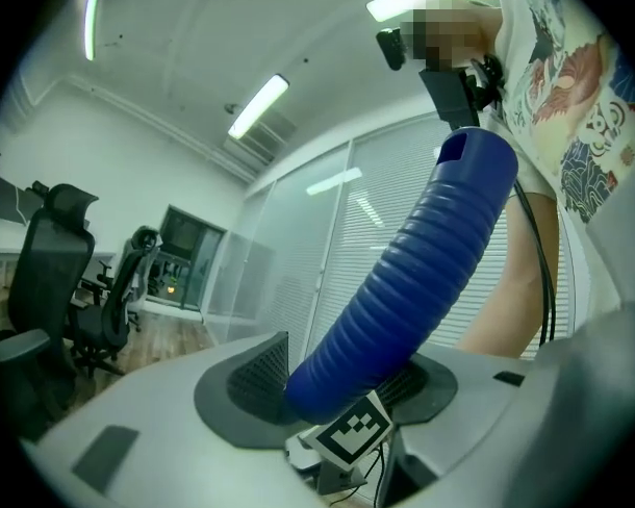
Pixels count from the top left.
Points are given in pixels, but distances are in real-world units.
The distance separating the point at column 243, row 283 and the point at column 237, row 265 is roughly 38 centimeters.
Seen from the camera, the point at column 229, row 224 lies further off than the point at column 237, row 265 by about 99 centimeters.
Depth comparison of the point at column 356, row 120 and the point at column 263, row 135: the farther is the point at column 263, row 135.
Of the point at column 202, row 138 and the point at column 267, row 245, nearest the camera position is the point at column 267, row 245.
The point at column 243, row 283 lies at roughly 167 centimeters from the camera.
